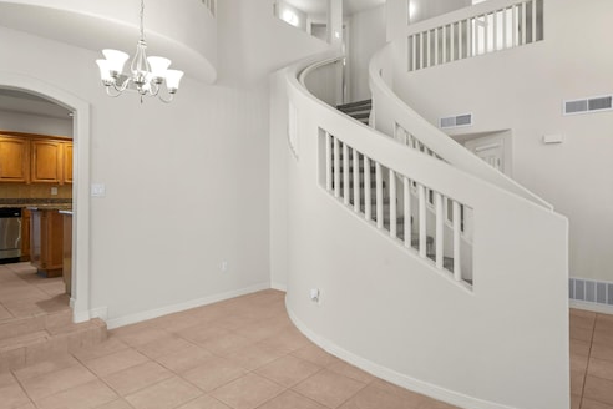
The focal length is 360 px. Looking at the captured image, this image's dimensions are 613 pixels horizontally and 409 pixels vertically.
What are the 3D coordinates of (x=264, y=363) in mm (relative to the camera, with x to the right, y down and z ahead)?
(-329, 1267, 2842)

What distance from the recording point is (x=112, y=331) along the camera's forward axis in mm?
3602

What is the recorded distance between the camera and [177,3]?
10.8 ft

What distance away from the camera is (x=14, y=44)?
10.1 ft

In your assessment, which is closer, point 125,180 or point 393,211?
point 393,211

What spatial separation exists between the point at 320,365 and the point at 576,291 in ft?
10.9

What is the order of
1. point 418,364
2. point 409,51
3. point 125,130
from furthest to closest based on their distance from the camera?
point 409,51
point 125,130
point 418,364

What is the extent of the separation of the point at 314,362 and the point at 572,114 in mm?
3932

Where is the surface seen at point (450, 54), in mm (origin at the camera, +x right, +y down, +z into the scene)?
(2111, -2196, 5148)

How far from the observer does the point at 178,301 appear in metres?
4.19

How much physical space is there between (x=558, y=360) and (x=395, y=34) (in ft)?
16.6

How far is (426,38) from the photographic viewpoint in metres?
5.31

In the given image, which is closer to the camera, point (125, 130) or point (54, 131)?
point (125, 130)

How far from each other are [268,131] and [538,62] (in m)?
3.53

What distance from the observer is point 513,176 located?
171 inches

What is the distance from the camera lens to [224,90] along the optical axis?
182 inches

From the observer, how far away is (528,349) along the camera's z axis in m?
1.98

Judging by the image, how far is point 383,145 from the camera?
100 inches

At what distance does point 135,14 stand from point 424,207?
9.13 ft

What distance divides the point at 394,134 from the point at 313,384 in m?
2.65

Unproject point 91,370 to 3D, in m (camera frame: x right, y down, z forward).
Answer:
(-1.65, 1.28, 2.79)

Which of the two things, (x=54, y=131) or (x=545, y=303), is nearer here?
(x=545, y=303)

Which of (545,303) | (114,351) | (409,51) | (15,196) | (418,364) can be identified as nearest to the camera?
(545,303)
